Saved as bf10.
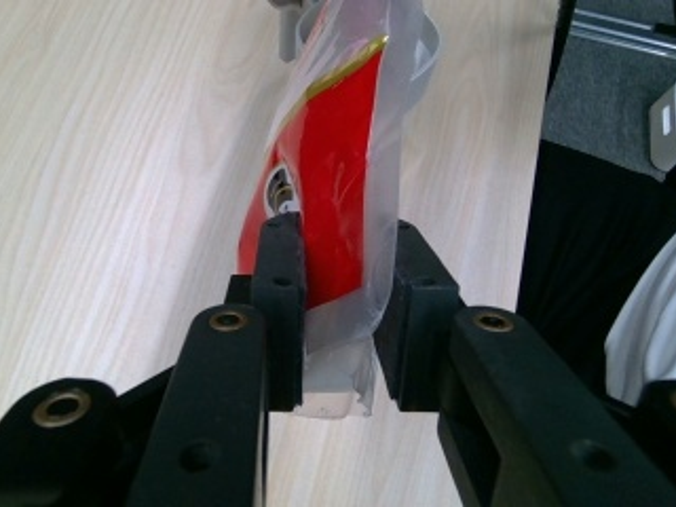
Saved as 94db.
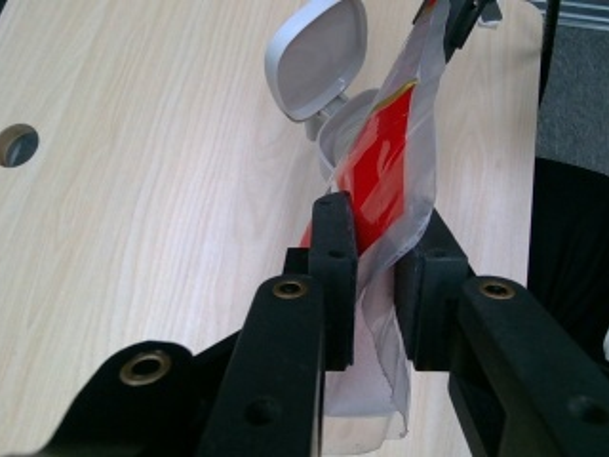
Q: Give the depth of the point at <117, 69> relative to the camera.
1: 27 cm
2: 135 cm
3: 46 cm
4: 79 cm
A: 3
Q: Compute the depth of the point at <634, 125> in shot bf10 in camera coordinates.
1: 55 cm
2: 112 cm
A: 2
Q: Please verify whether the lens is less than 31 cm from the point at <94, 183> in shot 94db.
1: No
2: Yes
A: 1
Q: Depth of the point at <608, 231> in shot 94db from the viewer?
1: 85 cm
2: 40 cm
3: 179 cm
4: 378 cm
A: 2
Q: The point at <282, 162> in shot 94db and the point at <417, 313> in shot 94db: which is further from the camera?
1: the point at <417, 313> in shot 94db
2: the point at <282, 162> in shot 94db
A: 2
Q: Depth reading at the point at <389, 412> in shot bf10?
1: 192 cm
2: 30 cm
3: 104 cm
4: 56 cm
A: 2
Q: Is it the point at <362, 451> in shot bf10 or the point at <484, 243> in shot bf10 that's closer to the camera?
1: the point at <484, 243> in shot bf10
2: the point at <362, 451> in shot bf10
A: 2
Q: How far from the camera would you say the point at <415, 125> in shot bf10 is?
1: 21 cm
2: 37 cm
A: 2
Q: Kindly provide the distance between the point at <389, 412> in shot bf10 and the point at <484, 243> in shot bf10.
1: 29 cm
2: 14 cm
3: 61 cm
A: 2
